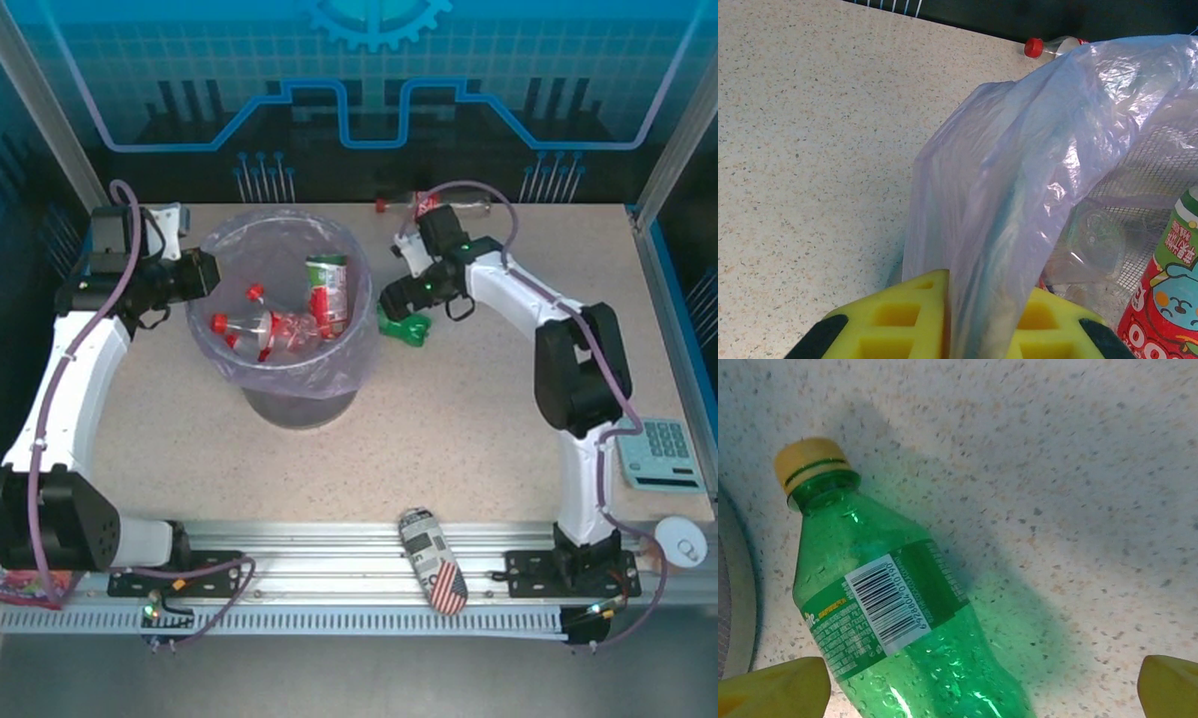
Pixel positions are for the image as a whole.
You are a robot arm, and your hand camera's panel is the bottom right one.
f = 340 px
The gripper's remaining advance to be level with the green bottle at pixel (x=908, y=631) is two centimetres.
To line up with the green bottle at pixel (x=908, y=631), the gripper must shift left.
